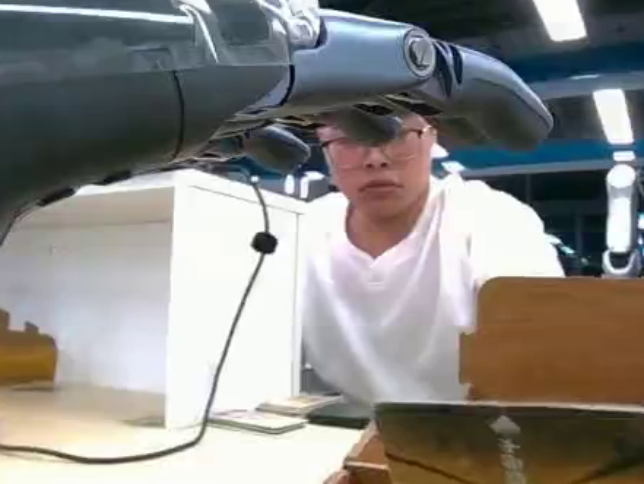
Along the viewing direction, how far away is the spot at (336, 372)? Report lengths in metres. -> Around 0.97 metres.
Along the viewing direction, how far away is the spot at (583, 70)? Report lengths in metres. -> Around 3.59 metres.
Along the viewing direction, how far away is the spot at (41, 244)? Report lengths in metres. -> Around 0.99 metres.
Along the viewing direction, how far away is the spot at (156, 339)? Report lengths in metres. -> Around 0.87 metres.
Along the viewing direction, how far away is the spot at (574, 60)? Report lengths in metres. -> Around 3.62 metres.
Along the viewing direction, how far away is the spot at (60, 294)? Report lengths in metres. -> Around 0.97 metres.
